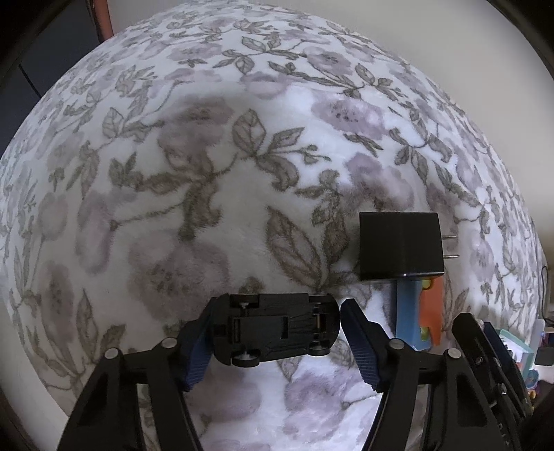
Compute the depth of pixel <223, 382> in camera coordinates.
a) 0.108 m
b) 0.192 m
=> a
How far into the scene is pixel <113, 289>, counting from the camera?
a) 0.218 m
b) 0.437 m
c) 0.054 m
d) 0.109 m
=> d
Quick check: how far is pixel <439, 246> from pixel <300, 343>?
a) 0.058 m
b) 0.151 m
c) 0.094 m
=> c
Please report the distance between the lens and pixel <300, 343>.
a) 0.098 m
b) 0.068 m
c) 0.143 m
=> a
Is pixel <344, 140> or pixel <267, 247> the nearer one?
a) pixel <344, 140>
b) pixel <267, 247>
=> b
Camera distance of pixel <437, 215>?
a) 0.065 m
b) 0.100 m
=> b
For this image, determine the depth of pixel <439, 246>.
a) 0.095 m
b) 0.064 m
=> a
